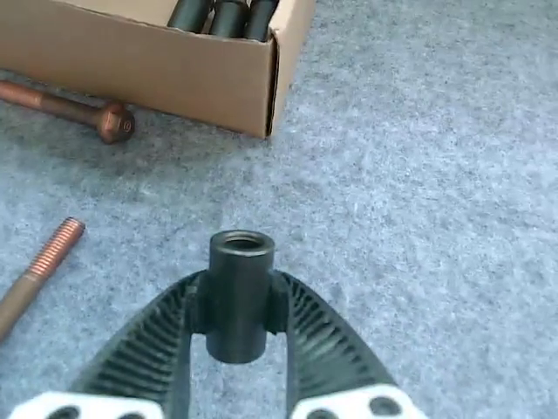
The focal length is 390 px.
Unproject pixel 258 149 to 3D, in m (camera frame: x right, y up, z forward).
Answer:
(-0.014, 0.031, 0.203)

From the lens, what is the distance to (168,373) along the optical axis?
83 millimetres

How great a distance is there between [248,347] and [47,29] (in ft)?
0.492

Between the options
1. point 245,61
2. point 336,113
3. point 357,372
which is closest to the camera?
point 357,372

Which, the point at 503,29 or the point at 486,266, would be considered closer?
the point at 486,266

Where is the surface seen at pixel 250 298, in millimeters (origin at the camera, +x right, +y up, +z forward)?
(-10, -25, 111)

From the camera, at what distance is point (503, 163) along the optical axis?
0.692 feet

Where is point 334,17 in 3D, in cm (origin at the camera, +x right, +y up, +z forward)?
(3.1, 12.1, 24.9)

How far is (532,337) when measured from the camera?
0.564 feet

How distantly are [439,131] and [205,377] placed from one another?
17.1cm

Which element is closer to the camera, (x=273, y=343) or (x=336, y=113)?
(x=273, y=343)

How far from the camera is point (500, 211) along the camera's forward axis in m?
0.198

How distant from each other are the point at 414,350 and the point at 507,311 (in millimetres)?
48

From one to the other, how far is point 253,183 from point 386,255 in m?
0.073

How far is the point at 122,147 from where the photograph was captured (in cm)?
19.8

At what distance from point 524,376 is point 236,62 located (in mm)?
176

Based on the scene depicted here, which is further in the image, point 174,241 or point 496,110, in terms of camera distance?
point 496,110

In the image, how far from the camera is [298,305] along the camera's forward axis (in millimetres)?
107

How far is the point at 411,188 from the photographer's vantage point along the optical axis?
20.0 cm

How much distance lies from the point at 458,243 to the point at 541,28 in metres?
0.177

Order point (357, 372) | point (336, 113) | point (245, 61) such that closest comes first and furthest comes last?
point (357, 372)
point (245, 61)
point (336, 113)

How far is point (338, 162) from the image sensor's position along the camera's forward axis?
0.668ft

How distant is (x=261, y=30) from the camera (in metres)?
0.208
